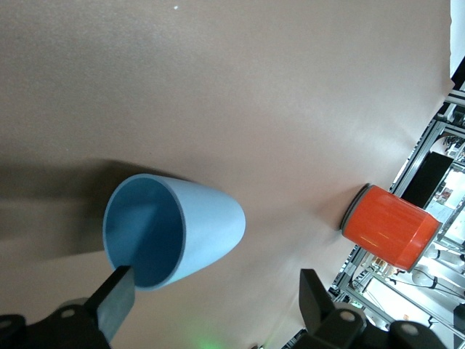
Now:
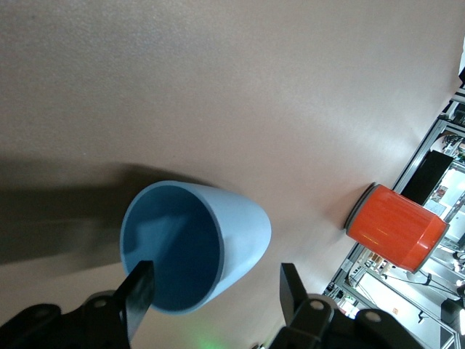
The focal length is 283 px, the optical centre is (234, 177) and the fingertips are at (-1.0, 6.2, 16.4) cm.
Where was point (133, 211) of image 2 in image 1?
[114, 201]
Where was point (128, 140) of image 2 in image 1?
[106, 138]
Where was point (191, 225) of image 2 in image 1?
[163, 214]
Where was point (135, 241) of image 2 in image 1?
[115, 229]
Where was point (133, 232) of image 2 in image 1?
[113, 220]
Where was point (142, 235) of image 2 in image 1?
[122, 224]
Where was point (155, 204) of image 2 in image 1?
[133, 195]
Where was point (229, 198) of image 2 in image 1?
[200, 191]
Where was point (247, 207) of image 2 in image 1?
[218, 200]
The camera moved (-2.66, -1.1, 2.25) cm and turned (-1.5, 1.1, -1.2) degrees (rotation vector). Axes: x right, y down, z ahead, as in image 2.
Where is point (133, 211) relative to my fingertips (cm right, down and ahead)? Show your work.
In image 1: (114, 201)
Lens distortion: small
With the camera's turn undone = (114, 201) rotated by (1.5, -1.1, 1.2) degrees = (107, 191)
Parallax in x = 107 - 133 = -26 px
Pixels from centre = 107 - 234 = -127 px
Depth = (focal length * move right - pixels from centre * move ahead) / parallax = (283 * (-2.66) - (-127) * 2.25) / (-26) = (-752.78 - (-285.75)) / (-26) = -467.03 / (-26) = 18.0 cm
Right of the camera = (x - centre x) * depth / focal length = (133 - 234) * 18.0 / 283 = -6.4 cm
Down from the camera = (y - centre y) * depth / focal length = (211 - 177) * 18.0 / 283 = 2.2 cm
Offset = (right, down, depth) - fingertips = (-6.4, 2.2, 18.0) - (-1.0, 6.2, 16.4) = (-5.4, -4.0, 1.6) cm
Would closing now pinch that exact spot? no
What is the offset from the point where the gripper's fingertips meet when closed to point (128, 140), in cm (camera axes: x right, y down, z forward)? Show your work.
In image 1: (106, 138)
Lens distortion: small
With the camera's turn undone = (106, 138) rotated by (1.5, -1.1, 1.2) degrees = (100, 127)
Parallax in x = 100 - 128 = -28 px
Pixels from centre = 100 - 234 = -134 px
Depth = (focal length * move right - pixels from centre * move ahead) / parallax = (283 * (-2.66) - (-134) * 2.25) / (-28) = (-752.78 - (-301.5)) / (-28) = -451.28 / (-28) = 16.1 cm
Right of the camera = (x - centre x) * depth / focal length = (128 - 234) * 16.1 / 283 = -6.0 cm
Down from the camera = (y - centre y) * depth / focal length = (140 - 177) * 16.1 / 283 = -2.1 cm
Offset = (right, down, depth) - fingertips = (-6.0, -2.1, 16.1) - (-1.0, 6.2, 16.4) = (-5.0, -8.3, -0.3) cm
Would closing now pinch that exact spot? no
